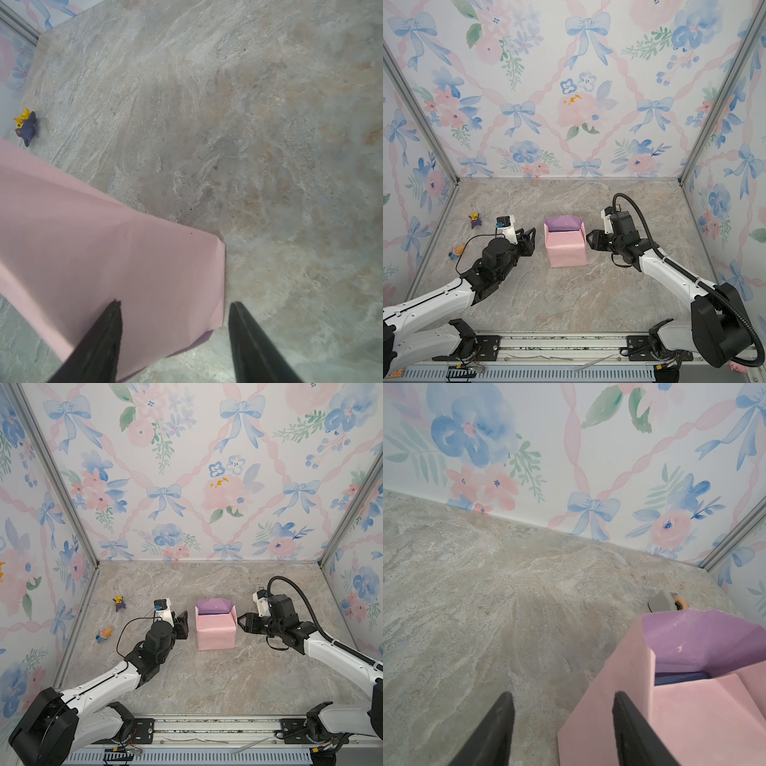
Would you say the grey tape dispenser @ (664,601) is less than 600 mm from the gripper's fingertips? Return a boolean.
True
